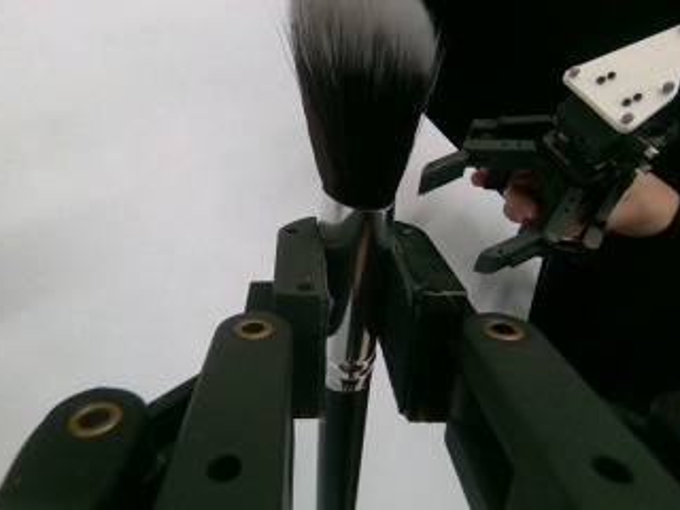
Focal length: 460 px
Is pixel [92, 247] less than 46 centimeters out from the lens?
Yes.
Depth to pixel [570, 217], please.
Roughly 30.7 centimeters.
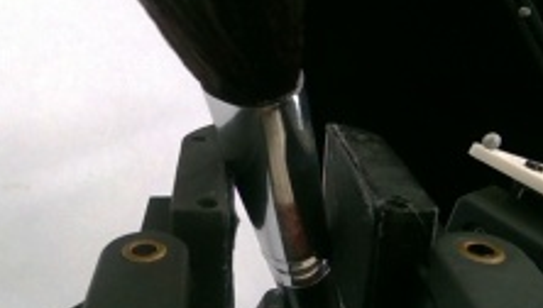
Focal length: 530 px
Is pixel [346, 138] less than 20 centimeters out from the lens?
Yes.
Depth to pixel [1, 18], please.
Roughly 26.8 centimeters.
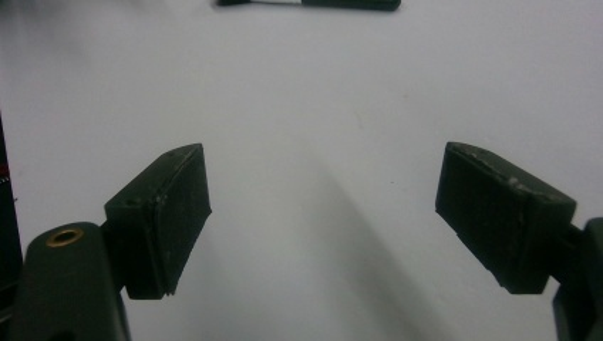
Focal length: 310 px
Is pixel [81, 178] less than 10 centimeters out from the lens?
No.
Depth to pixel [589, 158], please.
Roughly 15.5 centimeters.
